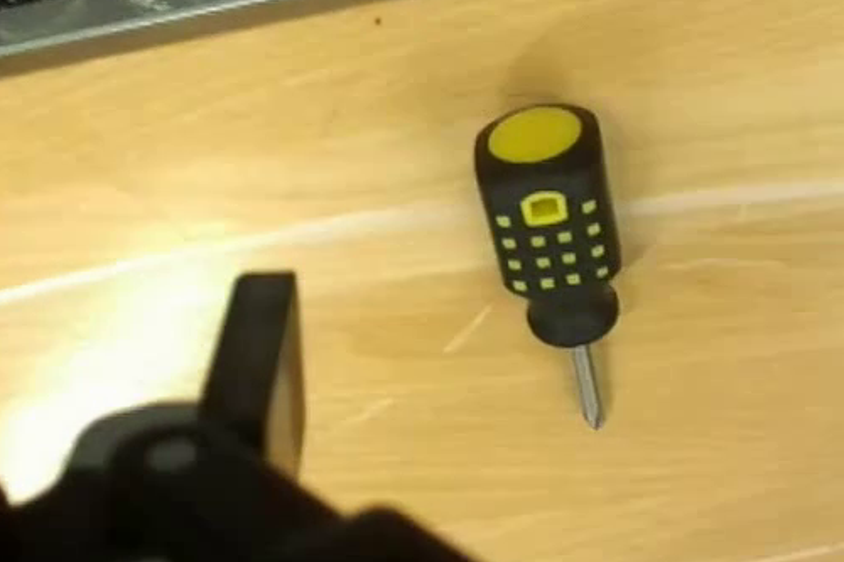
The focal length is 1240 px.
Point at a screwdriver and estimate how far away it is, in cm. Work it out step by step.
Pixel: (539, 147)
Endpoints: (502, 278), (620, 257)
Size in pixels = sqrt((620 - 502)^2 + (278 - 257)^2) = 120 px
Real size: about 3.3 cm
Distance from the camera = focal length * real size / size in pixels = 1240 * 3.3 / 120 = 34.1 cm
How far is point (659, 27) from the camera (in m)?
0.346
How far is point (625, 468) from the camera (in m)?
0.417
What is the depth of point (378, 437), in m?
0.416
